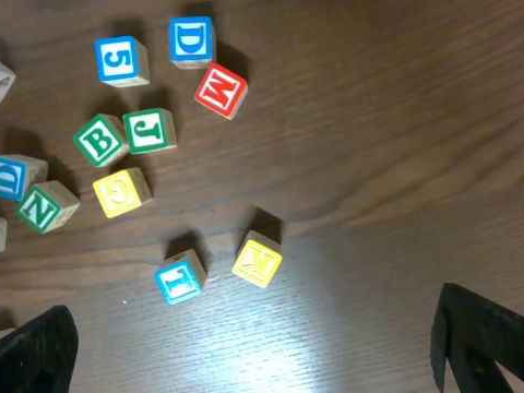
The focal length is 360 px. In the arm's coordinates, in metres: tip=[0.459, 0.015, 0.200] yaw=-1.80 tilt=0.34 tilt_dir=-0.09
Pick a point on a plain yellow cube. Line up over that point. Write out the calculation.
Plain yellow cube: at (122, 191)
Spot straight below the gripper: (257, 213)
Gap right in the picture ≈ -0.104 m
Gap up in the picture ≈ 0.021 m
Picture right, in the arm's axes = (cos(yaw), sin(yaw)) = (cos(-1.80), sin(-1.80)) = (-0.227, -0.974)
Picture up, in the arm's axes = (-sin(yaw), cos(yaw)) = (0.974, -0.227)
Move = gap right × picture right + gap up × picture up = -0.104 × (-0.227, -0.974) + 0.021 × (0.974, -0.227) = (0.044, 0.097) m
Target = tip + move = (0.459, 0.015) + (0.044, 0.097) = (0.503, 0.112) m
Length of the move = √(0.044² + 0.097²) = 0.107 m
Lined up already (within 0.02 m)? 0.107 ≥ 0.02, so no
